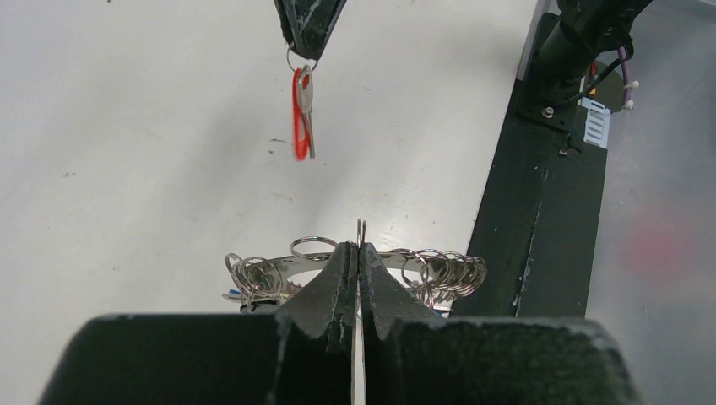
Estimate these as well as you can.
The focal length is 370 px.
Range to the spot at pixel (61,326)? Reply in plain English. The distance from the camera to the spot at pixel (61,326) is 32.0 centimeters.
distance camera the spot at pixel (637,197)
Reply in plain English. The spot at pixel (637,197) is at a depth of 42.4 centimeters.
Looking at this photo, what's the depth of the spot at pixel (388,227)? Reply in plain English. The spot at pixel (388,227) sits 38.3 centimeters from the camera.
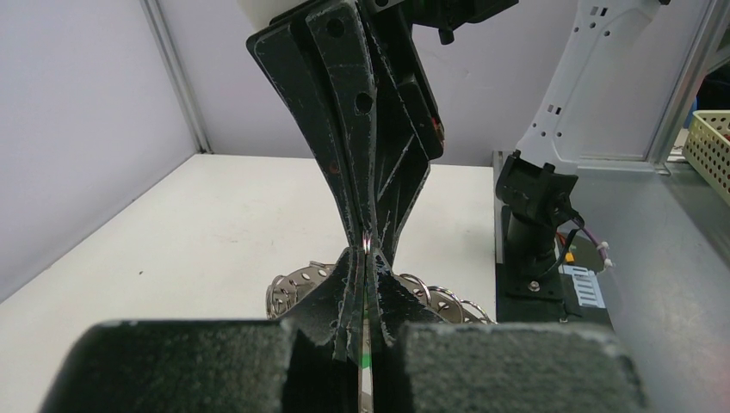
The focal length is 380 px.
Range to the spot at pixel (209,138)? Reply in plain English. The distance from the camera to the spot at pixel (209,138) is 94.7 centimeters.
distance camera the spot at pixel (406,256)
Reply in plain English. The spot at pixel (406,256) is at a depth of 55.5 centimeters.
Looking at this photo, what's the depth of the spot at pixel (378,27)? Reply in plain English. The spot at pixel (378,27) sits 17.8 centimeters from the camera.
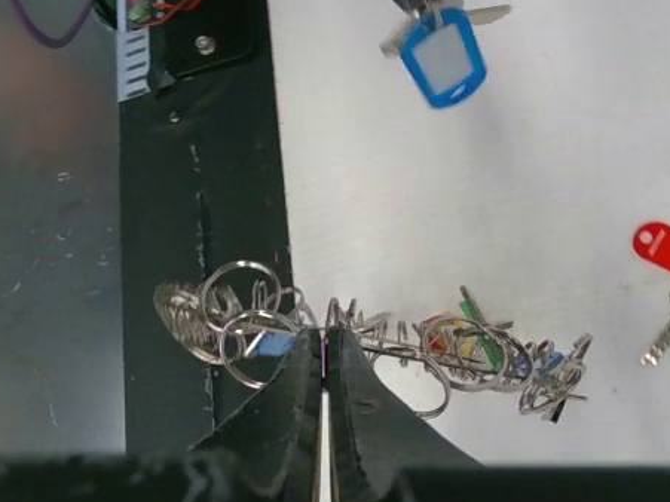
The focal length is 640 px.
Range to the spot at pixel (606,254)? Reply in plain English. The distance from the camera to the spot at pixel (606,254) is 34.5 centimeters.
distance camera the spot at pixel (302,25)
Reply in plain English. The spot at pixel (302,25) is at a depth of 44.0 centimeters.
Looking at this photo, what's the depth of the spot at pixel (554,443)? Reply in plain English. The spot at pixel (554,443) sits 33.3 centimeters from the camera.
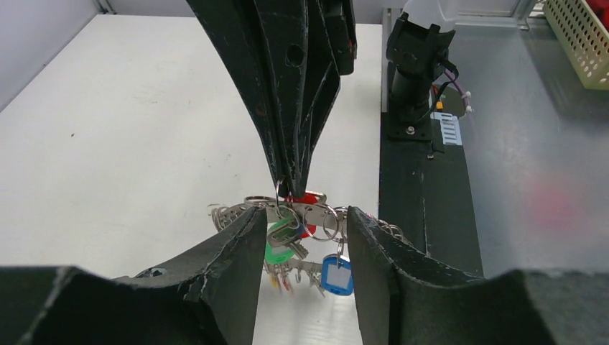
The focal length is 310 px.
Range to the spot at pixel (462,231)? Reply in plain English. The distance from the camera to the spot at pixel (462,231) is 40.6 centimeters.
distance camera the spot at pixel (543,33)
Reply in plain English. The spot at pixel (543,33) is at a depth of 64.1 centimeters.
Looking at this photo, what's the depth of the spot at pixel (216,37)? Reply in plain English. The spot at pixel (216,37) sits 13.6 centimeters from the camera.
